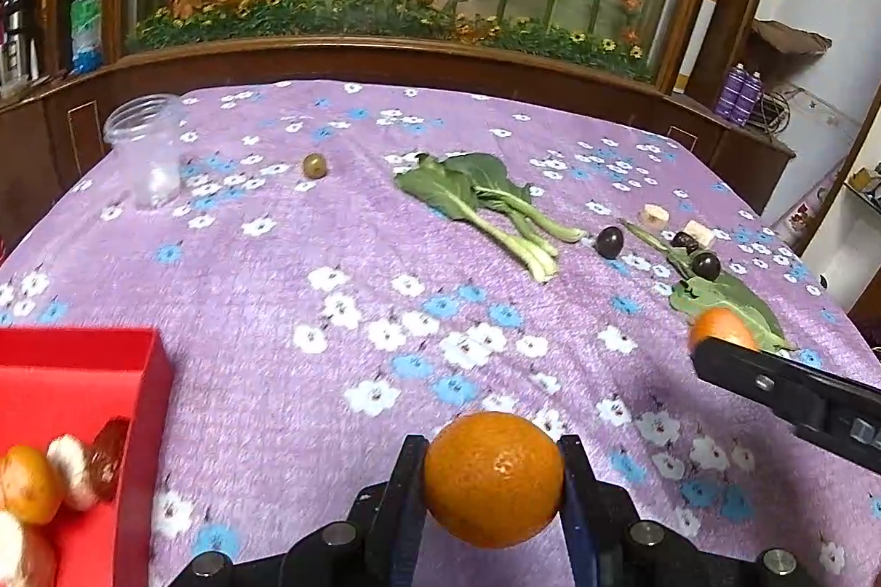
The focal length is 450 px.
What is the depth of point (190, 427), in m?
0.18
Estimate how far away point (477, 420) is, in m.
0.10
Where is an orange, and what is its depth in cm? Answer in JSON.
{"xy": [492, 472], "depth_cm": 9.5}
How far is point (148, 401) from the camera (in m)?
0.16
